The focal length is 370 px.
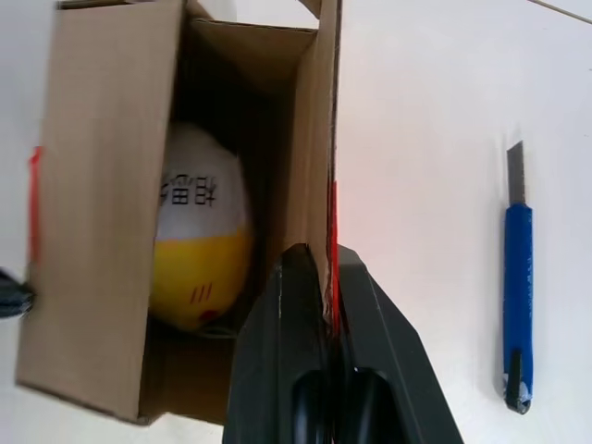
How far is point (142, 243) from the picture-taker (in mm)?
99

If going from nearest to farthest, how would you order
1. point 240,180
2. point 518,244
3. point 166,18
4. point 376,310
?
point 376,310 → point 166,18 → point 240,180 → point 518,244

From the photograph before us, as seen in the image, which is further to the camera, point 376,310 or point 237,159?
point 237,159

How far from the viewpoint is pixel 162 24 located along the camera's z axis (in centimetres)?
9.5

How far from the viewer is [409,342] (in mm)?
63

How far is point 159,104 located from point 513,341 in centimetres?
21.6

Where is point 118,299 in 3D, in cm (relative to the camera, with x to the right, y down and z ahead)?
(-4.7, 2.1, 10.0)

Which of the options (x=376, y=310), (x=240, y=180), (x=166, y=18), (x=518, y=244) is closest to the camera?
(x=376, y=310)

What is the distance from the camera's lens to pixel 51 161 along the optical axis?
11.1 centimetres

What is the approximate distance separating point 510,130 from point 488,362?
0.140 metres

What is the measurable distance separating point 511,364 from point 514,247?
2.59 inches

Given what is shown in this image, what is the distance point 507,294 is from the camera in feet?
0.692

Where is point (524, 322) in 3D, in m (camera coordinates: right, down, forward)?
(0.130, 0.055, 0.201)

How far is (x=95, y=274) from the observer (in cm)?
10.4

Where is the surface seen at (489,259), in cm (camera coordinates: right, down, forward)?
(12.1, 2.2, 21.9)

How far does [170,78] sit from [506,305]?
214 millimetres

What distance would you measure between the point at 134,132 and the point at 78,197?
2.8 centimetres

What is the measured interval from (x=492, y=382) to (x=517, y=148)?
0.142 metres

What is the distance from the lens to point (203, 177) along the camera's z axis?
5.17 inches

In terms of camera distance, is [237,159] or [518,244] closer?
[237,159]

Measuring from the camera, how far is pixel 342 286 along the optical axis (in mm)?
69

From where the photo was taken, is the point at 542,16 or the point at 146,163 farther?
the point at 542,16

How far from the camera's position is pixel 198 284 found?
135 millimetres
